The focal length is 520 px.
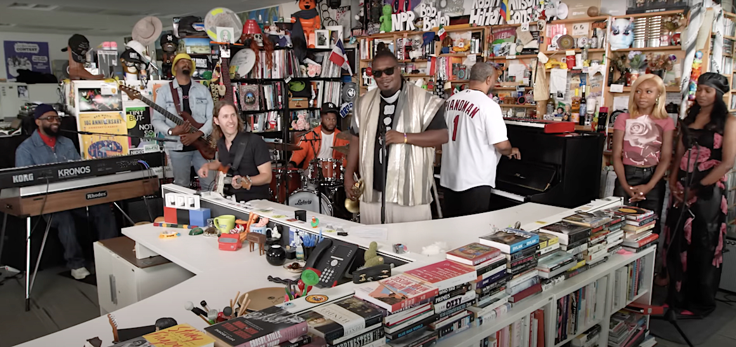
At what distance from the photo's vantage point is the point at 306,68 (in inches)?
271

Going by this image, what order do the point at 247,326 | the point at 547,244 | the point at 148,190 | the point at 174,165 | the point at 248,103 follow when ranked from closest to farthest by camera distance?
the point at 247,326
the point at 547,244
the point at 148,190
the point at 174,165
the point at 248,103

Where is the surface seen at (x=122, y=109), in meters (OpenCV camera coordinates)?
(-2.48, -0.65, 5.30)

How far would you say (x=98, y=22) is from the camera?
1128cm

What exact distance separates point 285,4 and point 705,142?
688 cm

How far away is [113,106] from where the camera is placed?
17.3 ft

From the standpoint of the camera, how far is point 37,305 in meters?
3.83

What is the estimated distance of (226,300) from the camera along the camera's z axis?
2.02 m

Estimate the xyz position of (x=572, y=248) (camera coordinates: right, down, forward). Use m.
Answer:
(0.84, 0.31, 2.15)

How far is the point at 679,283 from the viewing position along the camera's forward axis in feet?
12.1

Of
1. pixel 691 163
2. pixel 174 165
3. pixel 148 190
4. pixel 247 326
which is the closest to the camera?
pixel 247 326

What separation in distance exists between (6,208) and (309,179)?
96.8 inches

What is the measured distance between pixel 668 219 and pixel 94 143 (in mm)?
5077

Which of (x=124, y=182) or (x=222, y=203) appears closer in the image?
(x=222, y=203)

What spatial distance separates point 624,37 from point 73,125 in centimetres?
509

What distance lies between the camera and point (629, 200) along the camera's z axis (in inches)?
146

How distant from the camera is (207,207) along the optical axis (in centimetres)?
314

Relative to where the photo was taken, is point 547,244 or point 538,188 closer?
point 547,244

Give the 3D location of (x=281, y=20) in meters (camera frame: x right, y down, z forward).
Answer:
(-1.26, -2.23, 7.65)

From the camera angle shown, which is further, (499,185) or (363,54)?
(363,54)

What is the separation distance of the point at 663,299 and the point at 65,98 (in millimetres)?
5800

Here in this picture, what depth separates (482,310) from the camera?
1.76 m

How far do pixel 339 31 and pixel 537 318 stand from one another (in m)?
5.68
